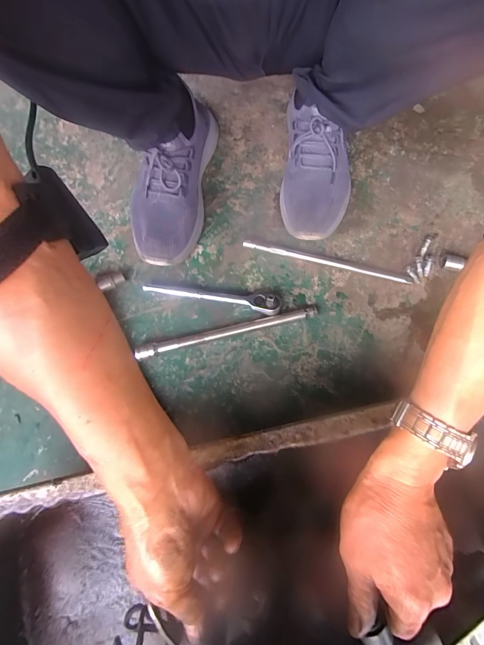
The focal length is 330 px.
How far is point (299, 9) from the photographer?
278 mm

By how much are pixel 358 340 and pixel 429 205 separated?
0.805 ft

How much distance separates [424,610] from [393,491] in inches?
2.77

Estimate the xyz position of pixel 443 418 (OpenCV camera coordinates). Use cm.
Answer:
(13.7, 6.4, 21.2)

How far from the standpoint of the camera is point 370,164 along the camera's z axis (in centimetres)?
49.1

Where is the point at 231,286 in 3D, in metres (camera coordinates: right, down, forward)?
(-0.010, -0.056, 0.481)

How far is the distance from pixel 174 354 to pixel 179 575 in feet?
0.87

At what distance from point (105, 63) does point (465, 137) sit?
0.53 meters

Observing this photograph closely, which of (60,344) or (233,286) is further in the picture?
(233,286)

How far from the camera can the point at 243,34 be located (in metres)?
0.33

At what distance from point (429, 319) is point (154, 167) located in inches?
16.94

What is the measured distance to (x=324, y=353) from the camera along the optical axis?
44.6cm

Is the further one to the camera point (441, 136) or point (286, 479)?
point (441, 136)

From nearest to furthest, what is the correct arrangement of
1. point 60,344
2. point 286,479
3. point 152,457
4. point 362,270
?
point 60,344 < point 152,457 < point 286,479 < point 362,270

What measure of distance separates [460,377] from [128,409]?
8.79 inches

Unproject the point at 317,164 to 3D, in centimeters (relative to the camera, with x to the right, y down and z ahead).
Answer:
(11.0, -22.5, 43.9)

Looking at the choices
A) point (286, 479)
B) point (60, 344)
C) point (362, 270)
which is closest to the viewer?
point (60, 344)

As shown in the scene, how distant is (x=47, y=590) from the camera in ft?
1.40

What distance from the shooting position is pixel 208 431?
447mm

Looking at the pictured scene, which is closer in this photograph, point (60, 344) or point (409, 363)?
point (60, 344)

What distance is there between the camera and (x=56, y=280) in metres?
0.21

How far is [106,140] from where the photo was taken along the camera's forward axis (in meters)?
0.55

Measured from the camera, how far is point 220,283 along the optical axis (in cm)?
48.3
